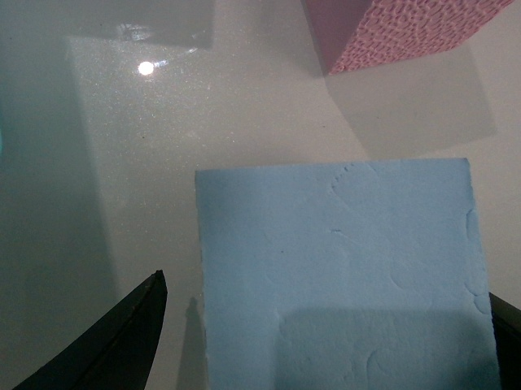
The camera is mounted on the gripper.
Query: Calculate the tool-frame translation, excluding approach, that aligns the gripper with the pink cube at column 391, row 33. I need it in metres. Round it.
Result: 0.04 m to the right and 0.06 m up
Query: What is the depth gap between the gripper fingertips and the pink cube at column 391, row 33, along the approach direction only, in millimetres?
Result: 47 mm
